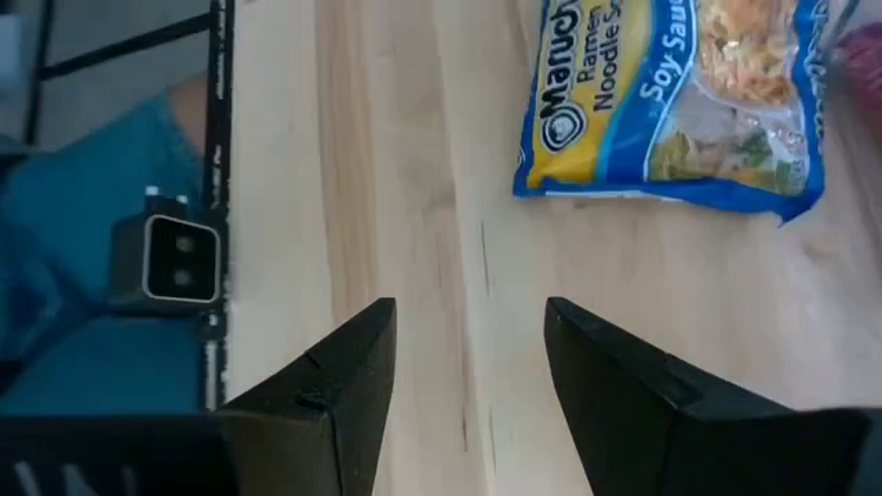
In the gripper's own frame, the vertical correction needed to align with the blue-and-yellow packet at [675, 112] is 4.4 cm up.
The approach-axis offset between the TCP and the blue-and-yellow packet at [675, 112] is 7.6 cm.
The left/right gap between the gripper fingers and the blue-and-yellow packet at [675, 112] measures 7.6 cm to the right.
